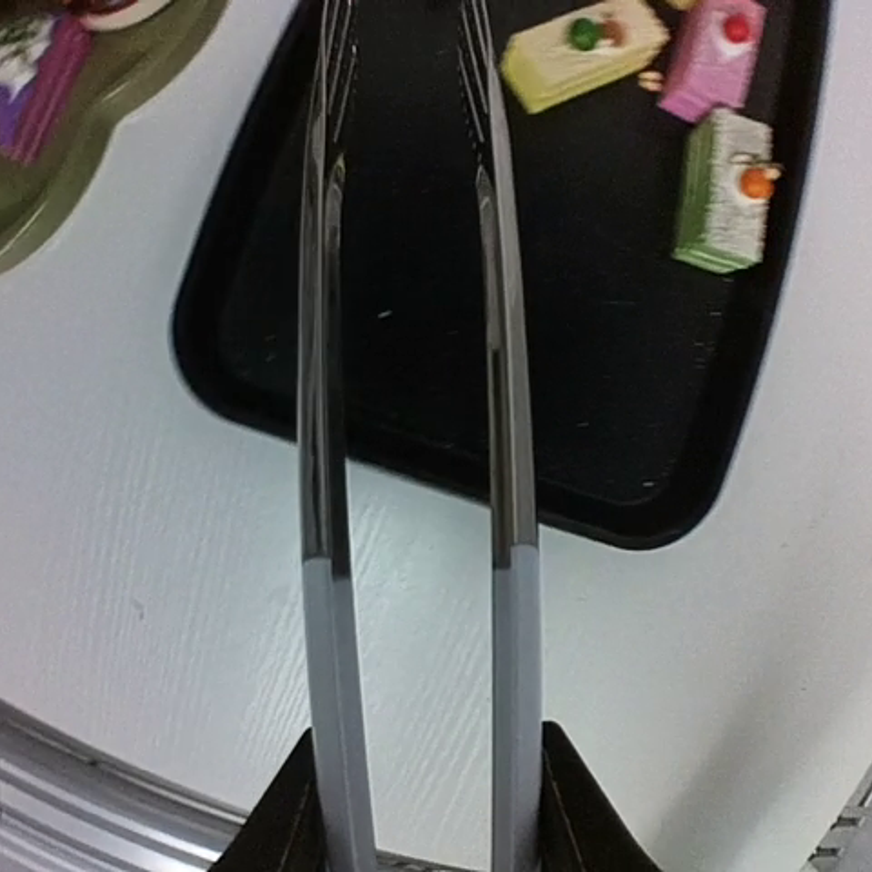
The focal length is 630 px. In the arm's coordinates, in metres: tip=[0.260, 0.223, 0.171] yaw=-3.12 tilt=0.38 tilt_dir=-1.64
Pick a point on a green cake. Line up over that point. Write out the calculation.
Green cake: at (731, 177)
Where the gripper would land: (419, 523)
Offset right in the picture ≈ 0.129 m
Offset up in the picture ≈ 0.147 m
Picture right, in the arm's axes = (cos(yaw), sin(yaw)) = (cos(-3.12), sin(-3.12)) = (-1.000, -0.022)
Picture up, in the arm's axes = (-sin(yaw), cos(yaw)) = (0.022, -1.000)
Move = offset right × picture right + offset up × picture up = 0.129 × (-1.000, -0.022) + 0.147 × (0.022, -1.000) = (-0.126, -0.150) m
Target = tip + move = (0.260, 0.223) + (-0.126, -0.150) = (0.134, 0.073) m
Distance to move = √((-0.126)² + (-0.150)²) = 0.196 m
Already lined up (within 0.02 m)? 0.196 ≥ 0.02, so no
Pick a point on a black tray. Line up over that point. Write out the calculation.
Black tray: at (645, 344)
Where the gripper would land: (419, 523)
Offset right in the picture ≈ 0.102 m
Offset up in the picture ≈ 0.078 m
Picture right, in the arm's axes = (cos(yaw), sin(yaw)) = (cos(-3.12), sin(-3.12)) = (-1.000, -0.022)
Picture up, in the arm's axes = (-sin(yaw), cos(yaw)) = (0.022, -1.000)
Move = offset right × picture right + offset up × picture up = 0.102 × (-1.000, -0.022) + 0.078 × (0.022, -1.000) = (-0.100, -0.080) m
Target = tip + move = (0.260, 0.223) + (-0.100, -0.080) = (0.160, 0.143) m
Distance to move = √((-0.100)² + (-0.080)²) = 0.128 m
Already lined up (within 0.02 m)? 0.128 ≥ 0.02, so no
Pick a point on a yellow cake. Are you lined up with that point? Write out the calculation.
Yellow cake: at (598, 44)
Where the gripper would land: (419, 523)
Offset right in the picture ≈ 0.073 m
Offset up in the picture ≈ 0.199 m
Picture right, in the arm's axes = (cos(yaw), sin(yaw)) = (cos(-3.12), sin(-3.12)) = (-1.000, -0.022)
Picture up, in the arm's axes = (-sin(yaw), cos(yaw)) = (0.022, -1.000)
Move = offset right × picture right + offset up × picture up = 0.073 × (-1.000, -0.022) + 0.199 × (0.022, -1.000) = (-0.069, -0.201) m
Target = tip + move = (0.260, 0.223) + (-0.069, -0.201) = (0.191, 0.022) m
Distance to move = √((-0.069)² + (-0.201)²) = 0.213 m
Lined up (within 0.02 m)? 0.213 ≥ 0.02, so no
